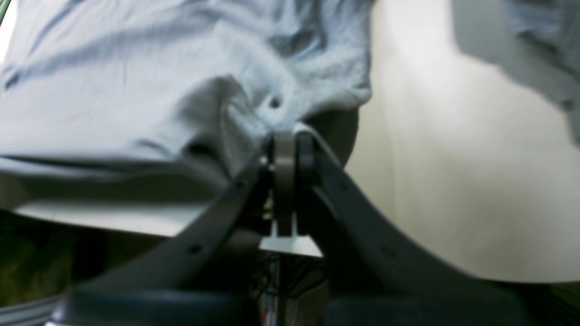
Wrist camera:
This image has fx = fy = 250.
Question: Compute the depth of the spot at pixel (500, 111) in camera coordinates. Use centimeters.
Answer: Roughly 21.0 centimeters from the viewpoint.

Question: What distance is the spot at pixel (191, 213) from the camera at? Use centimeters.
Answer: I'd estimate 28.0 centimeters.

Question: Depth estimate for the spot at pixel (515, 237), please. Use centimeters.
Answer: I'd say 19.9 centimeters.

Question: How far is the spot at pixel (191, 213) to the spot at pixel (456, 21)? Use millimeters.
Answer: approx 327 millimeters

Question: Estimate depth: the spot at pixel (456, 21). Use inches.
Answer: 8.8 inches, roughly.

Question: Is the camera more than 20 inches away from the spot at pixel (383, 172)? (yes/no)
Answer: No.

